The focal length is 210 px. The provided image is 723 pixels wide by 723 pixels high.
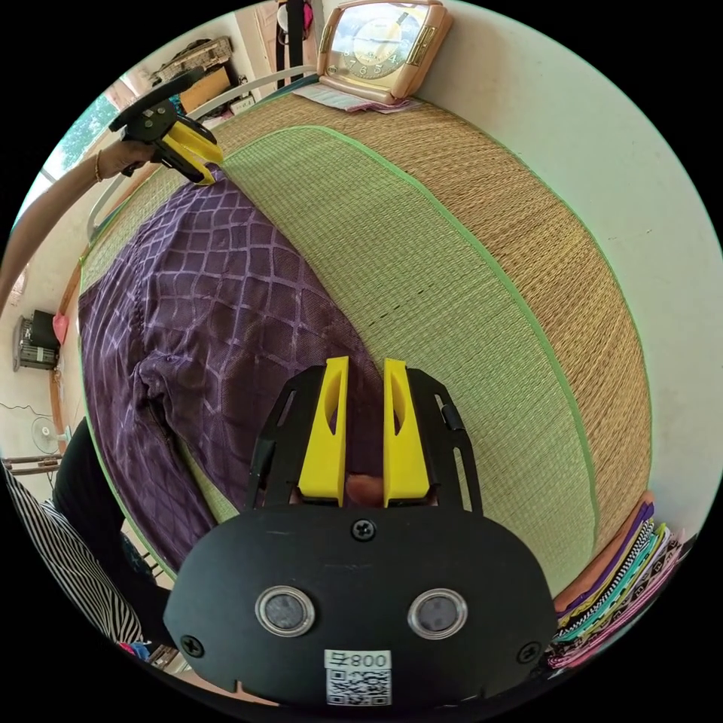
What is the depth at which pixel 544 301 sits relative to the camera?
16.4cm

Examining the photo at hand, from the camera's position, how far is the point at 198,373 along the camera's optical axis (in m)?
0.153

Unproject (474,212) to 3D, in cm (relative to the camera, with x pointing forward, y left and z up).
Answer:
(17.1, -11.9, 16.8)

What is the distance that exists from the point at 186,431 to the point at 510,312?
1.042 feet

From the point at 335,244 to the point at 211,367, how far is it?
153 mm

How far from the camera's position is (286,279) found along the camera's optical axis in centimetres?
15.9

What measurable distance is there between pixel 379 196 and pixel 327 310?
5.42 inches

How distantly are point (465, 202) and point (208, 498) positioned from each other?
1.345 ft

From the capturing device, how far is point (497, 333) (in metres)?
0.162

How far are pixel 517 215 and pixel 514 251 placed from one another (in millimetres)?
63

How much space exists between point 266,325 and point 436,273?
149 millimetres

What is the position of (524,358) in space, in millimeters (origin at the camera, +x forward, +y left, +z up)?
(160, -147, 10)

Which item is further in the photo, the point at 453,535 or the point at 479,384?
the point at 479,384

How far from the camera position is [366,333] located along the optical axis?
164mm

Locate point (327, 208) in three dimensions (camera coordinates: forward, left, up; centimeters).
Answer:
(17.3, 3.5, 15.8)

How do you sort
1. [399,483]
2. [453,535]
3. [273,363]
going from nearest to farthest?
[453,535]
[399,483]
[273,363]

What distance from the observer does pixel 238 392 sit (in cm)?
15.0

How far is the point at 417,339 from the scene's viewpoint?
0.163 meters

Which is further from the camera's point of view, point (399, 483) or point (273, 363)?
point (273, 363)

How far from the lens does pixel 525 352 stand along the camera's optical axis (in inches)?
6.32

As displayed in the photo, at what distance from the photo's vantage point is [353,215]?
0.563ft

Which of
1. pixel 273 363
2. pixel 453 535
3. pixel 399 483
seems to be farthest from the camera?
pixel 273 363
